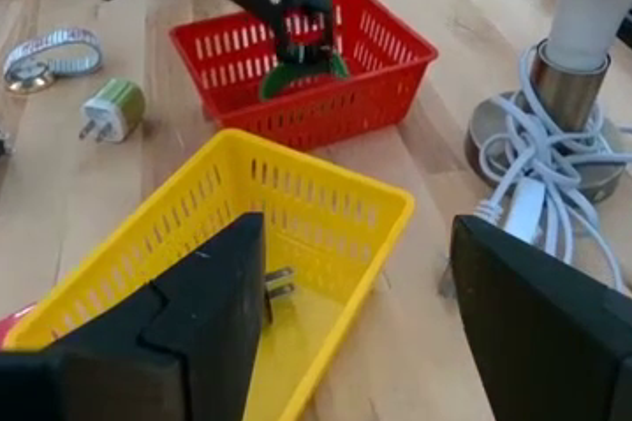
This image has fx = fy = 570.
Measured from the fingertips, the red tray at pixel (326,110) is 254 mm away.
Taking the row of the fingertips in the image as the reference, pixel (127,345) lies below it.
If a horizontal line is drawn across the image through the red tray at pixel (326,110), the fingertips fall below it.
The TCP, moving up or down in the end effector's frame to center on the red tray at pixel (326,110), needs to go 52 mm down.
